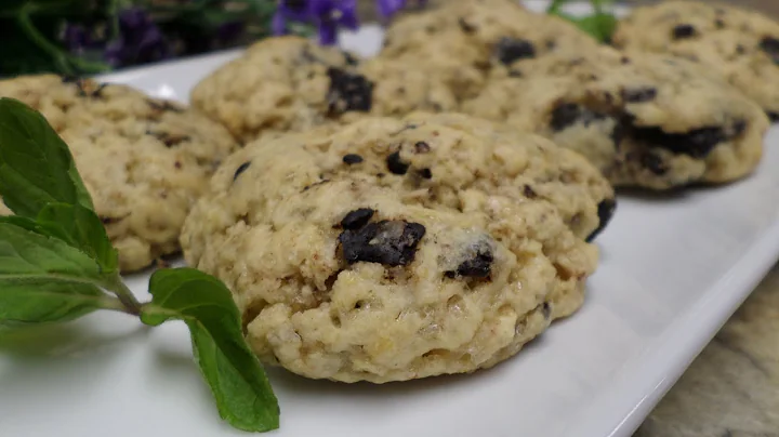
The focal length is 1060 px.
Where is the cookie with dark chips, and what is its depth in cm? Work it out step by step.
Position in the image: (399, 243)
Edge pixels: (185, 256), (607, 217)
Size in the image = sqrt((607 - 185)^2 + (256 - 217)^2) = 424 px
Physical size: about 6.7 cm
Depth = focal length * physical size / size in the image = 1060 * 6.7 / 424 = 16.8 cm
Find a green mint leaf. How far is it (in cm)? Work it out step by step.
Position in the image: (216, 344)
Edge pixels: (169, 270), (268, 428)
Size in the image = sqrt((268 - 169)^2 + (428 - 270)^2) = 186 px
Physical size: about 2.7 cm
Depth = focal length * physical size / size in the image = 1060 * 2.7 / 186 = 15.4 cm
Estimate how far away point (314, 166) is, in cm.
17.8
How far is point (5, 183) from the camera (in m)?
0.164
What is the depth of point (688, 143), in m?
0.212
